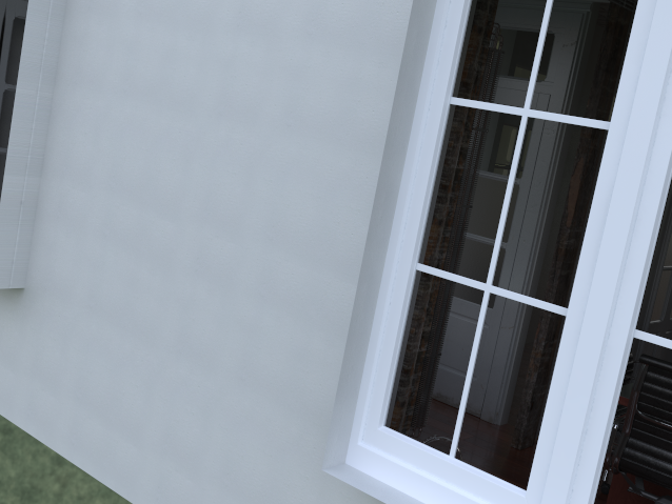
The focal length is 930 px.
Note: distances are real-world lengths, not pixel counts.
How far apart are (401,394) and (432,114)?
2137mm

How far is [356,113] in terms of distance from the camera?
3.35 metres

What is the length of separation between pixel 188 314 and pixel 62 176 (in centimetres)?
110

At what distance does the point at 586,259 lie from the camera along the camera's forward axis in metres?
2.69

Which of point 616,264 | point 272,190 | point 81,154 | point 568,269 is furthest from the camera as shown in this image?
point 568,269

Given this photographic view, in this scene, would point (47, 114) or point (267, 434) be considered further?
point (47, 114)

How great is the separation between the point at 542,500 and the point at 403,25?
5.28ft

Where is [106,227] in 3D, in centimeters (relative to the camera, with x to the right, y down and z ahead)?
(-105, -11, 424)

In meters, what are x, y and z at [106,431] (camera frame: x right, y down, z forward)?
(-1.05, 0.82, 4.24)

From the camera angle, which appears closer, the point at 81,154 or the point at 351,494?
the point at 351,494

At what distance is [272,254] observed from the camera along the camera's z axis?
360 centimetres

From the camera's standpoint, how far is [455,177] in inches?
184

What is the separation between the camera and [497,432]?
609 centimetres

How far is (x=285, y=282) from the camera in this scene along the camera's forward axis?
3559mm

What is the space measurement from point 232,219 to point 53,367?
1.42 m

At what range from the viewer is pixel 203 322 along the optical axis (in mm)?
3843

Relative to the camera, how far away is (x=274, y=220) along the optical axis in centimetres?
360

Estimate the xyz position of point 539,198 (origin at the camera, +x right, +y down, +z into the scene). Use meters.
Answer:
(1.30, -0.35, 6.03)

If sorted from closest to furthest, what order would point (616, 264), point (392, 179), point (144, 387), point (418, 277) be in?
point (616, 264) < point (392, 179) < point (144, 387) < point (418, 277)

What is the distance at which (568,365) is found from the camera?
2721 mm

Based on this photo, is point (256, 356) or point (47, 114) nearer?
point (256, 356)

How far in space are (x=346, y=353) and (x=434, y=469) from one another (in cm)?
46

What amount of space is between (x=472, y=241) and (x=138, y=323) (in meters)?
2.92
